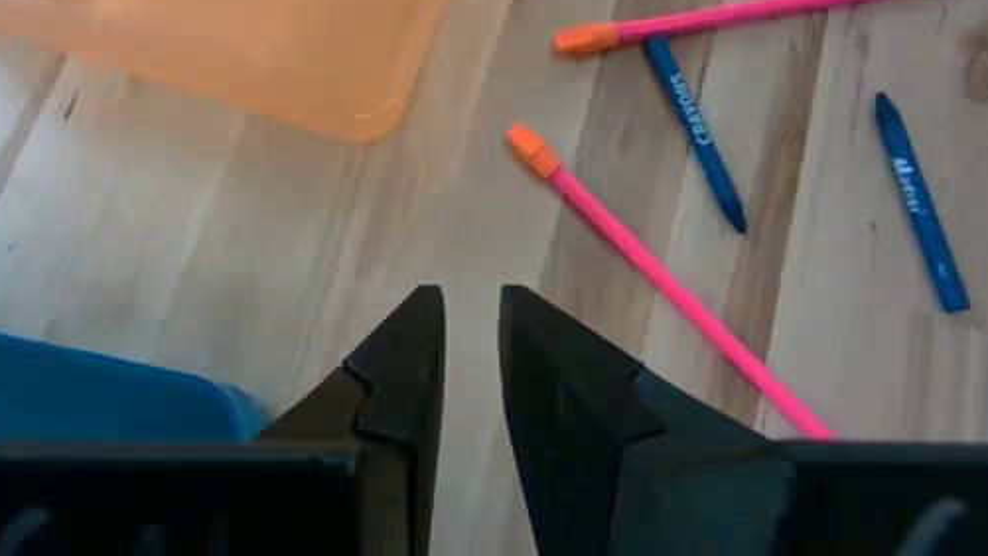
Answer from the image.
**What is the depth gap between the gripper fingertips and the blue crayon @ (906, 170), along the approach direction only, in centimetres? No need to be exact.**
Approximately 14 centimetres.

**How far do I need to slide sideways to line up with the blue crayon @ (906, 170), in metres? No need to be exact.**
0.18 metres to the right.

